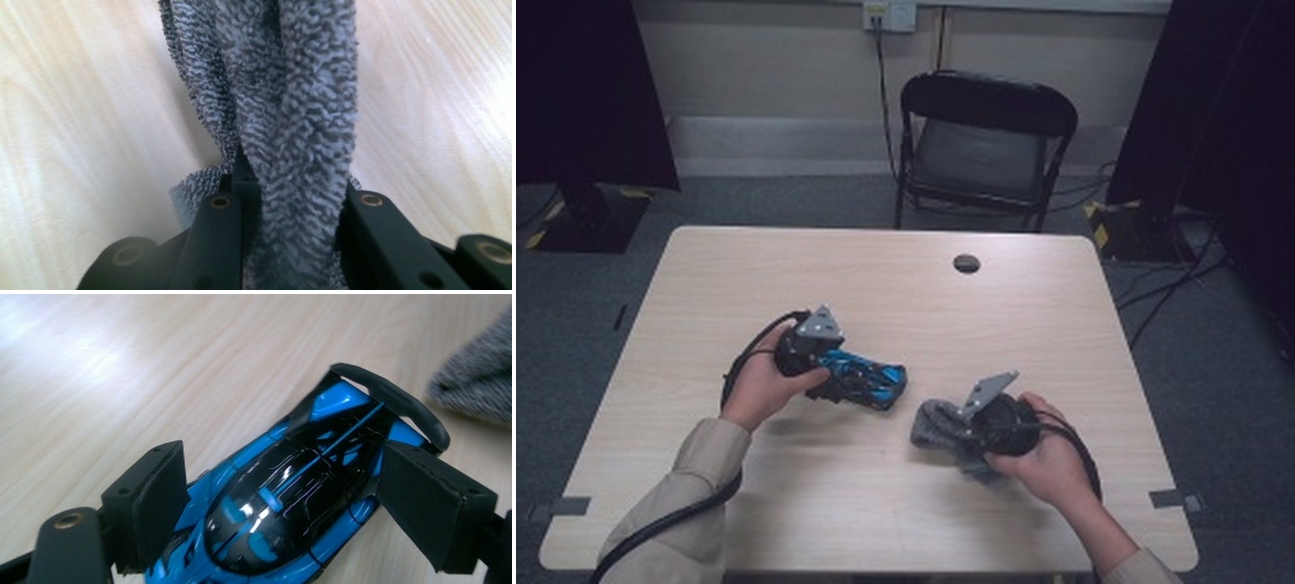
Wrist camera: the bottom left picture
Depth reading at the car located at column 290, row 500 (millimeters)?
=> Looking through the camera, the car located at column 290, row 500 is about 115 mm away.
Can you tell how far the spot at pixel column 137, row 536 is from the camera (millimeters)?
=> The camera's distance to the spot at pixel column 137, row 536 comes out to 64 mm.
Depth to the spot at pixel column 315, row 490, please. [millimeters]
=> As far as I can tell, the spot at pixel column 315, row 490 is 117 mm from the camera.
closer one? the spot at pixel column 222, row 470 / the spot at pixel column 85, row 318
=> Of the spot at pixel column 222, row 470 and the spot at pixel column 85, row 318, the shallower in depth is the spot at pixel column 222, row 470.
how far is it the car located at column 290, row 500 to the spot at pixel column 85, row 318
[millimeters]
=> The real-world distance between the car located at column 290, row 500 and the spot at pixel column 85, row 318 is approximately 226 mm.
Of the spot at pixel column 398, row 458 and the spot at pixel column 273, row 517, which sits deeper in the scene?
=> Between the spot at pixel column 398, row 458 and the spot at pixel column 273, row 517, the greater distance from the camera belongs to the spot at pixel column 273, row 517.
